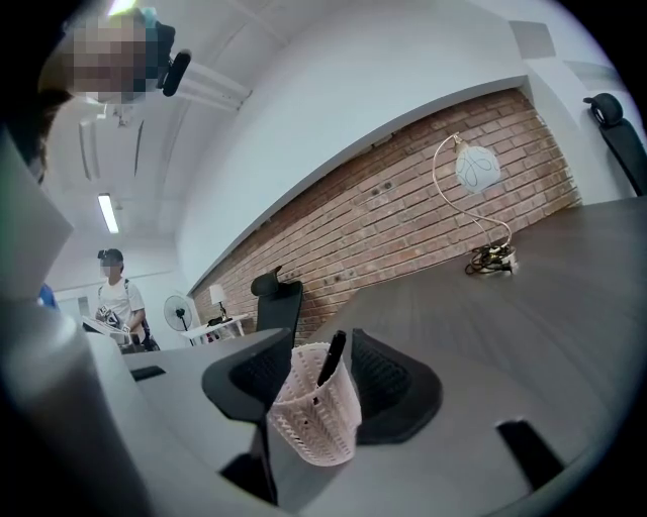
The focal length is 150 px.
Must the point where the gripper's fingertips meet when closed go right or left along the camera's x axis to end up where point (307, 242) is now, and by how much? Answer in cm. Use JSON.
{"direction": "left", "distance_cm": 9.7}

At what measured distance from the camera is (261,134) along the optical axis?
961 millimetres

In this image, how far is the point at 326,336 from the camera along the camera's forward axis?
15.19 inches

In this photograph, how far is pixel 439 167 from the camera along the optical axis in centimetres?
55.5

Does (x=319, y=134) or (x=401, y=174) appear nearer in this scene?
(x=401, y=174)

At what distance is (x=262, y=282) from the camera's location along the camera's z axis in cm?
98.2

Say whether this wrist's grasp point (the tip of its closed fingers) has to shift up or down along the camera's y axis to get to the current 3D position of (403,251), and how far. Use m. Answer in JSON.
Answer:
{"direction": "up", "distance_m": 0.071}

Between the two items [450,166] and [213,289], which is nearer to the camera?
[450,166]

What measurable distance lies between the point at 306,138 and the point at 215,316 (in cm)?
281.6

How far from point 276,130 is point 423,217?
1.095 metres

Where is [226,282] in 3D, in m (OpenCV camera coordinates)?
(-1.216, 0.336, 1.716)

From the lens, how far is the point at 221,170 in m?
1.319

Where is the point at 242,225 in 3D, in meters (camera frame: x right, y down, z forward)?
(-0.677, -0.249, 1.166)

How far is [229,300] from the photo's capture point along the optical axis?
1.739 metres

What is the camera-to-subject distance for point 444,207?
0.573m

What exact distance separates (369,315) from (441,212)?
1.888 feet

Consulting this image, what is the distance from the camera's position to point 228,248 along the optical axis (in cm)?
137.9

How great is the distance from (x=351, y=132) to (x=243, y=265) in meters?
1.446

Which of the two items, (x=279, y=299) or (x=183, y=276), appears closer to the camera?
(x=279, y=299)

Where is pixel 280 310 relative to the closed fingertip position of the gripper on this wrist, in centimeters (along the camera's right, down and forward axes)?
(-27.0, 30.1, 82.2)

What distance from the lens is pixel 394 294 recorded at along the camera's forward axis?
1.650 ft

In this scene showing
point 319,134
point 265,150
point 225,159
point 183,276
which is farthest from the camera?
point 183,276

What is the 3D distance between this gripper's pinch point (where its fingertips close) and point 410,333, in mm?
257

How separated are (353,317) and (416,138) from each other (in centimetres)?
87.4

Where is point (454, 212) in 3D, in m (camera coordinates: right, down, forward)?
(0.591, -0.195, 0.551)

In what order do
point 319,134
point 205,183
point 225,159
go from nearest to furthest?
point 319,134 < point 225,159 < point 205,183

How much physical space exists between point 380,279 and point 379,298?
0.834ft
